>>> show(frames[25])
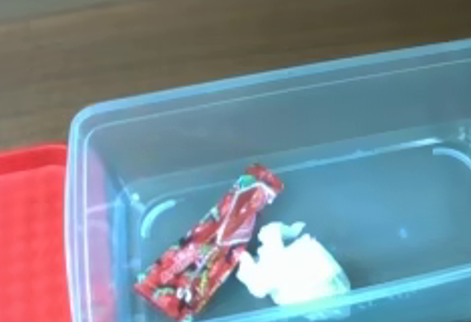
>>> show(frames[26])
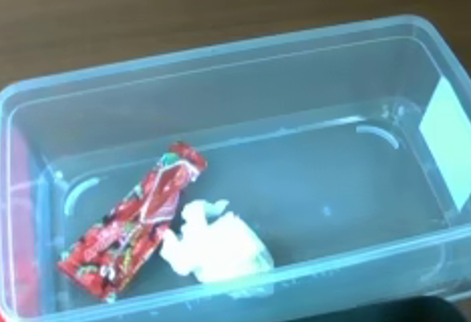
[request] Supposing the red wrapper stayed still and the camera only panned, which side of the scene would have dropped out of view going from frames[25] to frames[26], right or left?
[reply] Left
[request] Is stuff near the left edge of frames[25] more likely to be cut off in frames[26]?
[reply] Yes
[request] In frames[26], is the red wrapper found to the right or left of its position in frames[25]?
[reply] Left
